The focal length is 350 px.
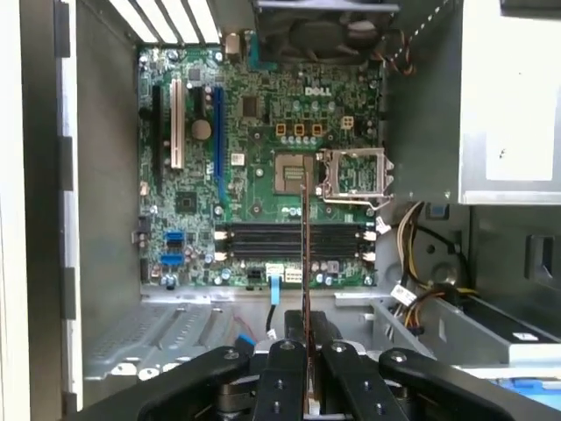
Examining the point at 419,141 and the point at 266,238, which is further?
the point at 266,238

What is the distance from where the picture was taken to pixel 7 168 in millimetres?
188

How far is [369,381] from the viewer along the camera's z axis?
0.092 meters

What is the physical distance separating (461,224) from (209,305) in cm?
28.4

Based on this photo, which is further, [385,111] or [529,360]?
[385,111]

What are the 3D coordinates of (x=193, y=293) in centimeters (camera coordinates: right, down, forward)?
(-9.4, 8.4, 37.1)

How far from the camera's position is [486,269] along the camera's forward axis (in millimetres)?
340

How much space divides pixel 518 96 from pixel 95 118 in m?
0.303

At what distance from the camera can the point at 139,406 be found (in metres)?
0.082

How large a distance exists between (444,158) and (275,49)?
0.505 feet

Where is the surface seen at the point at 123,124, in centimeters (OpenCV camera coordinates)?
(-14.7, -8.3, 32.0)

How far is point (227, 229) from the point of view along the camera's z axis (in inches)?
13.56

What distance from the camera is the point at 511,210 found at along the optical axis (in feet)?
0.981

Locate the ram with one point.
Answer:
(306,254)

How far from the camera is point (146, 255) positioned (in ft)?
1.168

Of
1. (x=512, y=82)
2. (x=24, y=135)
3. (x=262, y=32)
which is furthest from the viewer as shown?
(x=262, y=32)

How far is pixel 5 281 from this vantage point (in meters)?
0.188

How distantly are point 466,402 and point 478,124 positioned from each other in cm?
18.4
